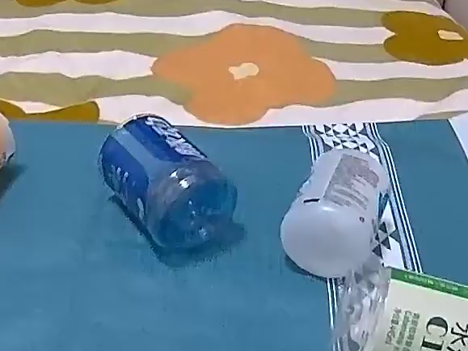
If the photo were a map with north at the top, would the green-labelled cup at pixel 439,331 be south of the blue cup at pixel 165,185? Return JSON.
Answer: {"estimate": "yes"}
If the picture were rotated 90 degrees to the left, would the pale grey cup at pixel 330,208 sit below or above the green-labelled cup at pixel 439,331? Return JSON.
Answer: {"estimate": "below"}
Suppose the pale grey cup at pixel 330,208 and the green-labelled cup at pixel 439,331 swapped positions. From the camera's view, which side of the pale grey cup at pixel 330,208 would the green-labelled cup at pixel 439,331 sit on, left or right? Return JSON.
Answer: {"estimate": "left"}
